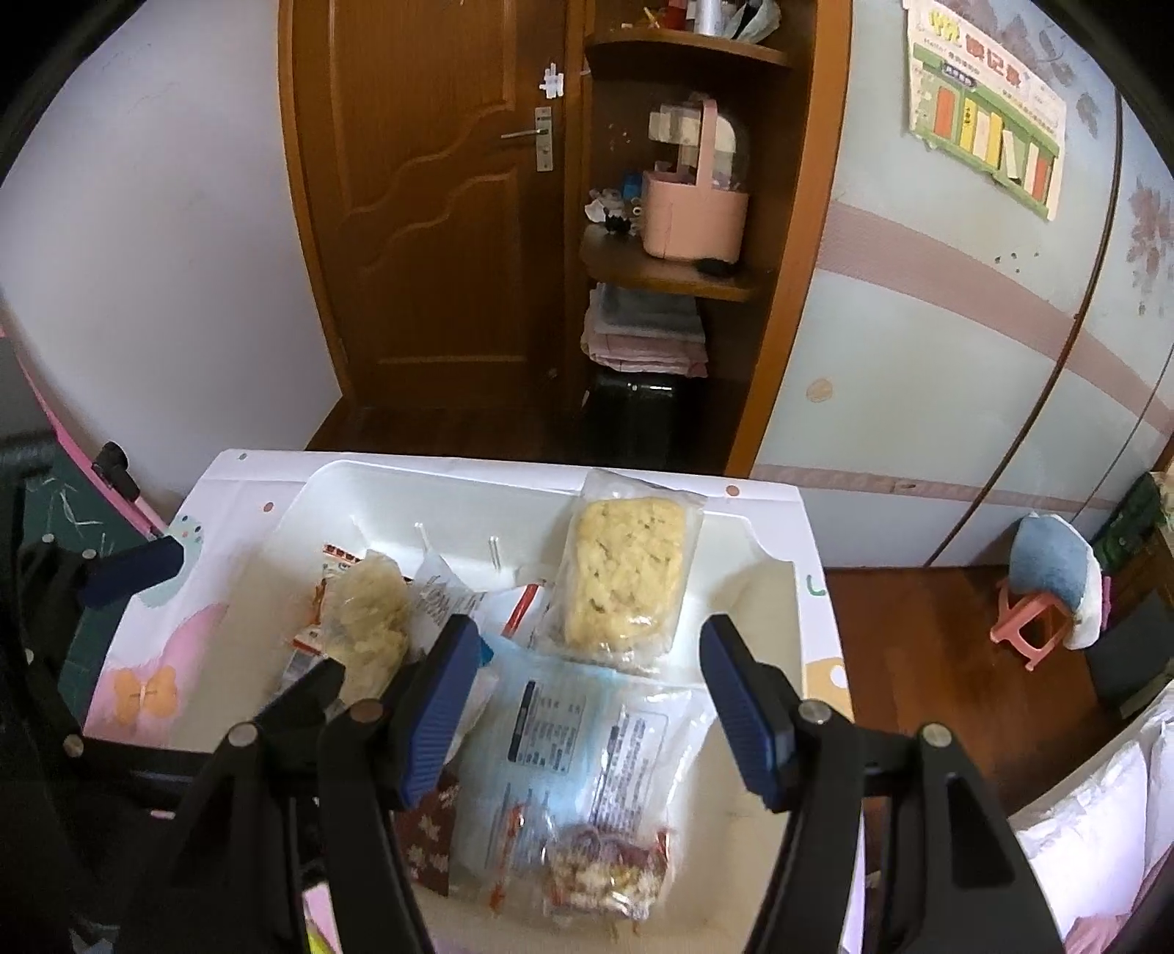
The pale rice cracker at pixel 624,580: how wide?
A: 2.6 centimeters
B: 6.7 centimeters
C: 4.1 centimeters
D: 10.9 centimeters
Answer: B
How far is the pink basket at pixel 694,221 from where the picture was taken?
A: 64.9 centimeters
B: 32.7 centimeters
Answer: A
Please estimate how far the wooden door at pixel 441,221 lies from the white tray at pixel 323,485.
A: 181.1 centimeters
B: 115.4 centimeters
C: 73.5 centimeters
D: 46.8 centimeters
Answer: B
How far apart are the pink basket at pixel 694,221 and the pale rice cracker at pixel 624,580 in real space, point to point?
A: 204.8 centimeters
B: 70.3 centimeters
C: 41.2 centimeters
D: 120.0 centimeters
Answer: B
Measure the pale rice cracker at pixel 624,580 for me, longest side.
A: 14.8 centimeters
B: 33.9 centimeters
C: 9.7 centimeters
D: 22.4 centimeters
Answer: C
